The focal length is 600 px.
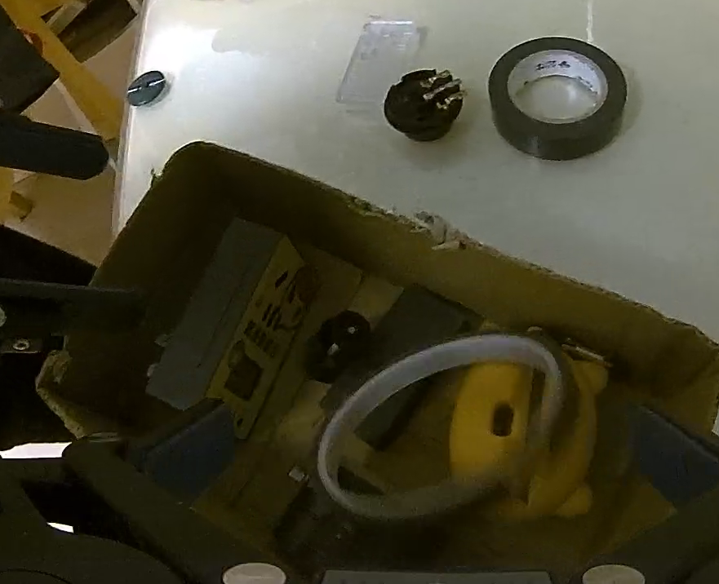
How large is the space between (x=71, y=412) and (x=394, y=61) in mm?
259

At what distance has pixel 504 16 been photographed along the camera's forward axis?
0.345 meters

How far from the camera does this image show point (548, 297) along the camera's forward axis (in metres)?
0.212

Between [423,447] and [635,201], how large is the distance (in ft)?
0.515

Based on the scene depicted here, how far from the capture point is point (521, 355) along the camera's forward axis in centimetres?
21.7

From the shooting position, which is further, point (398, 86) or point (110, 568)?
point (398, 86)

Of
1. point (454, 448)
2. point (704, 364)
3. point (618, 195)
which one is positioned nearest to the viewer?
point (704, 364)

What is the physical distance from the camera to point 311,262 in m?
0.293

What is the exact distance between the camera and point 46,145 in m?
0.186

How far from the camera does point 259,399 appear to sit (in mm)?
263

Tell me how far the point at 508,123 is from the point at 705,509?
0.256 meters

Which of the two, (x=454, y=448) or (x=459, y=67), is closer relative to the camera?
(x=454, y=448)

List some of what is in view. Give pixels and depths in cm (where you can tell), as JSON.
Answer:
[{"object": "yellow toy", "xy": [517, 425], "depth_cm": 20.9}, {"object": "brown cardboard box", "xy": [444, 254], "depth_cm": 22.5}, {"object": "thin translucent tape ring", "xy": [440, 425]}]

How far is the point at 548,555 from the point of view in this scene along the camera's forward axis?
0.213m

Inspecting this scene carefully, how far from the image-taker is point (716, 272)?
0.254 meters

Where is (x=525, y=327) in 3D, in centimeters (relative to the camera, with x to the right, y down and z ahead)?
(6.8, 1.5, 24.6)

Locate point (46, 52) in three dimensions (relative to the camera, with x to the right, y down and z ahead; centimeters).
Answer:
(-38.0, -27.4, 61.9)

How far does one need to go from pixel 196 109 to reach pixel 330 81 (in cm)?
9.2
